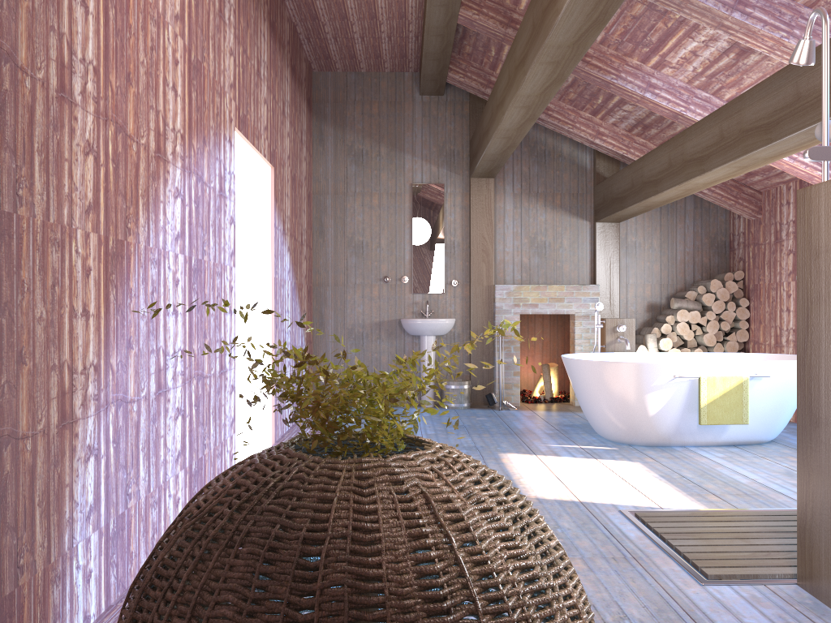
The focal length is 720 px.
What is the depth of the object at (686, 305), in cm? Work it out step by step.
Edge pixels: (670, 302), (702, 307)
Real size ≈ 34.0 cm
Size in pixels = sqrt((702 - 670)^2 + (307 - 302)^2) = 32 px
Depth = focal length * real size / size in pixels = 720 * 34.0 / 32 = 765.0 cm
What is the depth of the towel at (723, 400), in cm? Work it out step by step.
Edge pixels: (698, 400), (748, 400)
Real size ≈ 35.7 cm
Size in pixels = 748 - 698 = 50 px
Depth = focal length * real size / size in pixels = 720 * 35.7 / 50 = 514.1 cm
